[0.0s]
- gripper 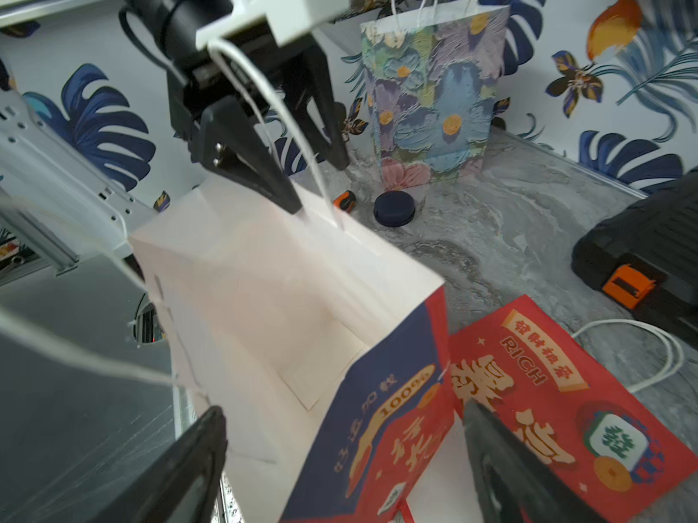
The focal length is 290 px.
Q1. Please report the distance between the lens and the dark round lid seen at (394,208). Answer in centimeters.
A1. 56.7 centimeters

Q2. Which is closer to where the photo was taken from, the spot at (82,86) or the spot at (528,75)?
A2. The spot at (82,86)

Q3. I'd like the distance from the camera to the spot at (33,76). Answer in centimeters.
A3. 47.8 centimeters

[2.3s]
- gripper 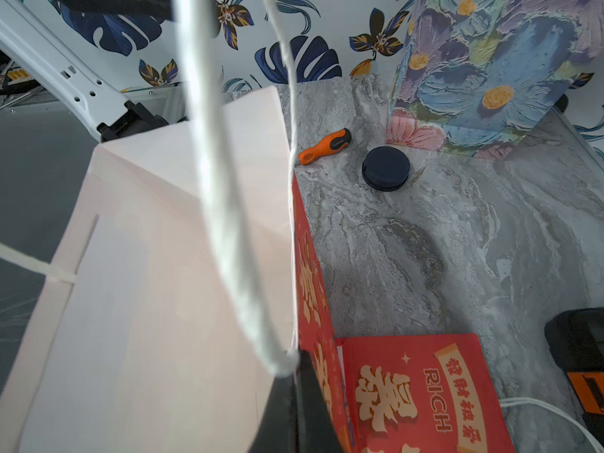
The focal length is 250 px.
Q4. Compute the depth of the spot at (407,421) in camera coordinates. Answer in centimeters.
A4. 30.3 centimeters

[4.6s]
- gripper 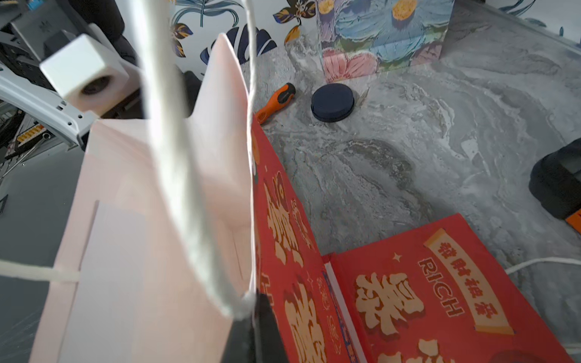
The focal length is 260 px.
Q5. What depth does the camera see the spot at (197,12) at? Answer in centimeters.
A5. 59.0 centimeters

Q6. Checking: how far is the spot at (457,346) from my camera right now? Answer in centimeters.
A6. 30.3 centimeters

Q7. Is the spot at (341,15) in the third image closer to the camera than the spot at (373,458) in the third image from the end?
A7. No

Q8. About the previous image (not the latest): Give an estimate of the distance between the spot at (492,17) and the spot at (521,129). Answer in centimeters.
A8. 18.2 centimeters

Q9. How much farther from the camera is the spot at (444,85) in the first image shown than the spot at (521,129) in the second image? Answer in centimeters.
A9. 9.0 centimeters

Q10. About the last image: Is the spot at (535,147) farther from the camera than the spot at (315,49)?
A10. No

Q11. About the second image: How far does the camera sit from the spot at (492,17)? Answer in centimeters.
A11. 30.8 centimeters

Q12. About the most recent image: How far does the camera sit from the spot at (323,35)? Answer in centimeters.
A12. 47.5 centimeters

